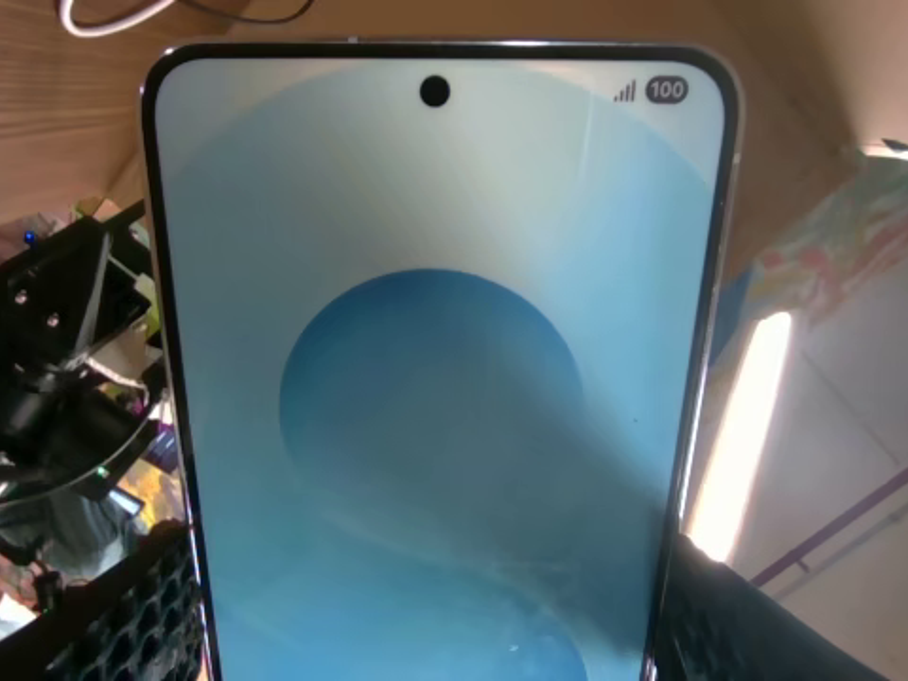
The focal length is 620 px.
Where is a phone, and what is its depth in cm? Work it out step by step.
Pixel: (437, 207)
Opposite edges: (169, 362), (702, 362)
Size in the image = 702 − 169 = 533 px
Actual size ≈ 7.1 cm
Distance = focal length × actual size / size in the image = 620 × 7.1 / 533 = 8.3 cm
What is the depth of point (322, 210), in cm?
7.6
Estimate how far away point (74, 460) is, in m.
0.417
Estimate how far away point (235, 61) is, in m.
0.071
